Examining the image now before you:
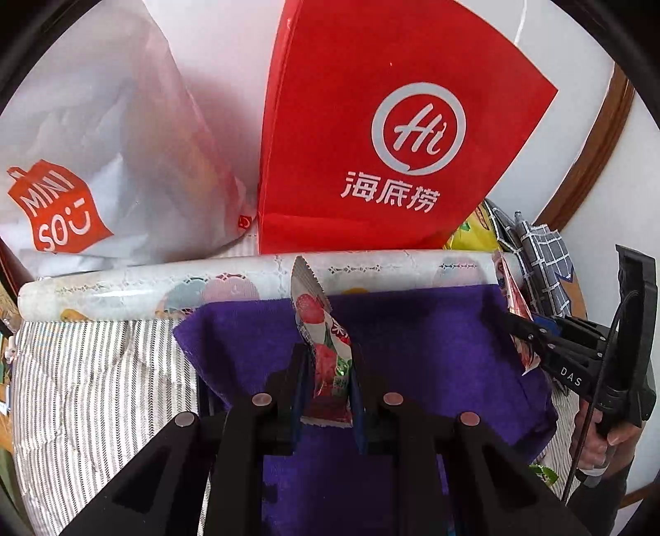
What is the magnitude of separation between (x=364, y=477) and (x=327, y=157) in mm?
238

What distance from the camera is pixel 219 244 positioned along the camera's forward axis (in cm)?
21.9

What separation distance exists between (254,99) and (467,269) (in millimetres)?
296

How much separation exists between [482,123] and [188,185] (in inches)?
9.36

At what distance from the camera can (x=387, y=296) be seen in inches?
8.29

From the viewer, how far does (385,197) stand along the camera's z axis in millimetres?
211

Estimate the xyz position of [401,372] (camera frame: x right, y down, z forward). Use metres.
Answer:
(0.065, 0.074, 0.203)

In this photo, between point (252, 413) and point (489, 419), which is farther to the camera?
point (489, 419)

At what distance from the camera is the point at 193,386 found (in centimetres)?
16.0

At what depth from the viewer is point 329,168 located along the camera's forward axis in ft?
0.593

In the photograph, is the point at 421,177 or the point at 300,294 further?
the point at 421,177

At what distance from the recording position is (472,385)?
21.0 cm

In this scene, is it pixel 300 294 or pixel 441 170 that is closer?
pixel 300 294

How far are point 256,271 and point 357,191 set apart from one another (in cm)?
10.7

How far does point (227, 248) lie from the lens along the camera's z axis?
0.243 metres

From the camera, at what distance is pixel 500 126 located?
0.483 ft

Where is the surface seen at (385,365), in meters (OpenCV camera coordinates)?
(0.051, 0.066, 0.203)
